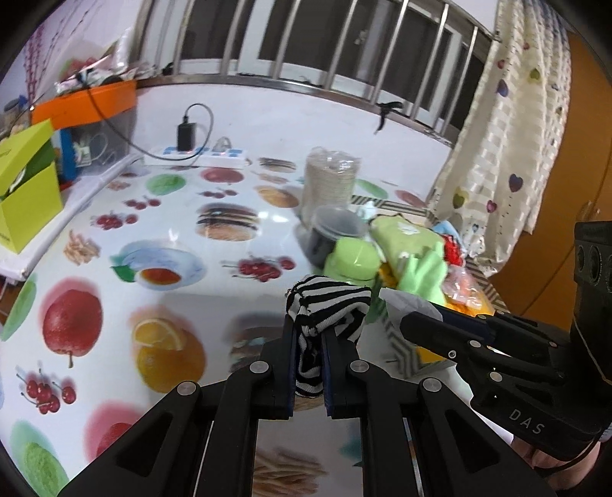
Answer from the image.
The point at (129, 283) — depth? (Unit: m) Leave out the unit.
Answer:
0.203
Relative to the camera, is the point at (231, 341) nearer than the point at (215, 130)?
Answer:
Yep
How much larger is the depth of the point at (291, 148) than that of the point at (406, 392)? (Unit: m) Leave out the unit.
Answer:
0.528
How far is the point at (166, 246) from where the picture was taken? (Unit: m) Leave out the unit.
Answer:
0.258
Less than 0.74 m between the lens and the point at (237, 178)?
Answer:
Yep
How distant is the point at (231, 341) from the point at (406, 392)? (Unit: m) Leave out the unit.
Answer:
0.164
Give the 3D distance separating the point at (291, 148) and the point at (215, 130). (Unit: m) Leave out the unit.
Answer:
0.215
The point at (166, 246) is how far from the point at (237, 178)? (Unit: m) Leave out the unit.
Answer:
0.246
